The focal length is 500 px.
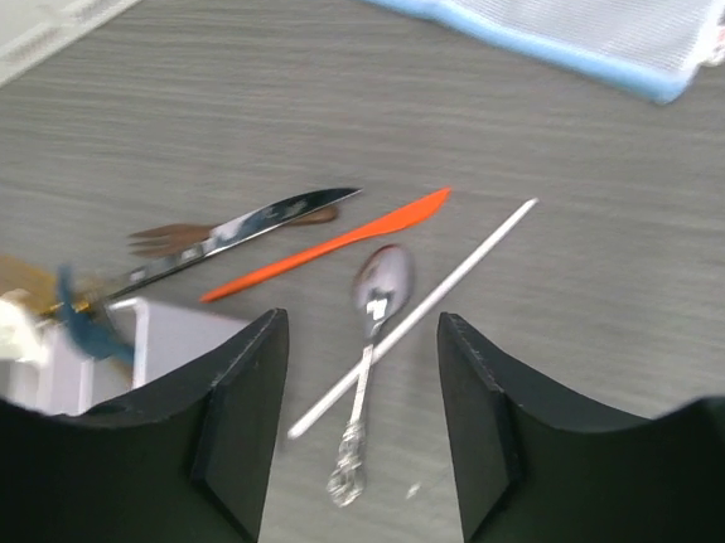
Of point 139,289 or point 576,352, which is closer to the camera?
point 576,352

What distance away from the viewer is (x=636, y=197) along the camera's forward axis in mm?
288

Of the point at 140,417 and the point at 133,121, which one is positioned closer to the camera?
the point at 140,417

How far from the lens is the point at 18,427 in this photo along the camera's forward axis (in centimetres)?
4.0

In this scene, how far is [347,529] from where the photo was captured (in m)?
0.300

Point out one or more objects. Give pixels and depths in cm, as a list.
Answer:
- thin white stick (438, 294): 30.8 cm
- silver spoon (375, 302): 32.0 cm

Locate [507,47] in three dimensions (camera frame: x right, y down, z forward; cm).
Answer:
(9.7, -15.0, 32.5)

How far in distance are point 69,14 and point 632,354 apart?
1.643 ft

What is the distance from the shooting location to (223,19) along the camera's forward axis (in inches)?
15.64

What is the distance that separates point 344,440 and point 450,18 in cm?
28.9

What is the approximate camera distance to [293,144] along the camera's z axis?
0.359m

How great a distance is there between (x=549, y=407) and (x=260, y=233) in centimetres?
28.8

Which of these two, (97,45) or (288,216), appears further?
(97,45)

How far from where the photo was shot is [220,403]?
0.269 ft

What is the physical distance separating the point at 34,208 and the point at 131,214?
101 mm

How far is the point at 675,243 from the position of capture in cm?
27.7

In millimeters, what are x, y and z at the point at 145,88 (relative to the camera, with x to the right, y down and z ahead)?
(-180, -152, 407)

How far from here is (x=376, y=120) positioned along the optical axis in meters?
0.343
